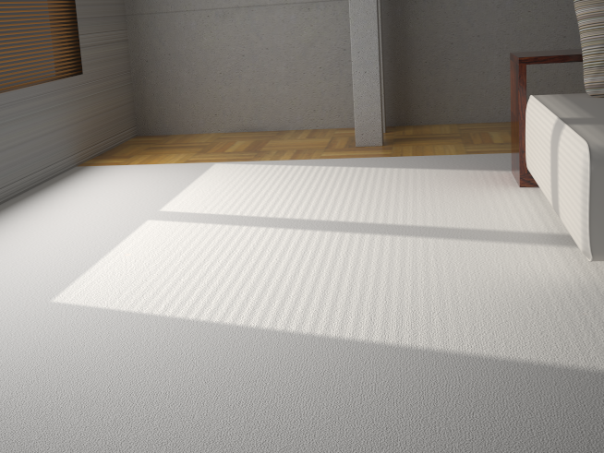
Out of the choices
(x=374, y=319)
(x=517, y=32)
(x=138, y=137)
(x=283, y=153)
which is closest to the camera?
(x=374, y=319)

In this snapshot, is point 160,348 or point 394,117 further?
point 394,117

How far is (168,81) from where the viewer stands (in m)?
7.14

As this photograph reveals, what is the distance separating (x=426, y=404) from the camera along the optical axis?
7.43 ft

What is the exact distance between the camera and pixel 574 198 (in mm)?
3109

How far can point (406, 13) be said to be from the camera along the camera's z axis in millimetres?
6713

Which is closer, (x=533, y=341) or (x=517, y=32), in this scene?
(x=533, y=341)

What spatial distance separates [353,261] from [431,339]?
0.85 metres

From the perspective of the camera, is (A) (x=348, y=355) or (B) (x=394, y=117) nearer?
(A) (x=348, y=355)

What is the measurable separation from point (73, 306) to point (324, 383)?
3.88 ft

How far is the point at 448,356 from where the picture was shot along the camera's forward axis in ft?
8.36

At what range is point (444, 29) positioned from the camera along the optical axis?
671cm

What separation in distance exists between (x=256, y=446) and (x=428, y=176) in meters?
3.14

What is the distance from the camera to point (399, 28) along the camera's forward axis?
6753mm

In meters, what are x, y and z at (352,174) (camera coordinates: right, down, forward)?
(0.32, -0.33, 5.16)

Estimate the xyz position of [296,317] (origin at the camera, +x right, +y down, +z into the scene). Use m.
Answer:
(-0.02, 0.32, 2.90)

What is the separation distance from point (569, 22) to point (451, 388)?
5.02m

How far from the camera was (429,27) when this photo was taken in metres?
6.72

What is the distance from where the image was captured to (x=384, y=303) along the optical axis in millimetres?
2991

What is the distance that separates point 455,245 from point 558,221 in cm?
60

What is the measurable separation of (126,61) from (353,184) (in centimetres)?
307

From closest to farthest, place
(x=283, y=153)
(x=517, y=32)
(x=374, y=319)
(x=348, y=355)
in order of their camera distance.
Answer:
(x=348, y=355)
(x=374, y=319)
(x=283, y=153)
(x=517, y=32)

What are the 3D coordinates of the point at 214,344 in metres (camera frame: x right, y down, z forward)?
(-0.29, 0.39, 2.71)
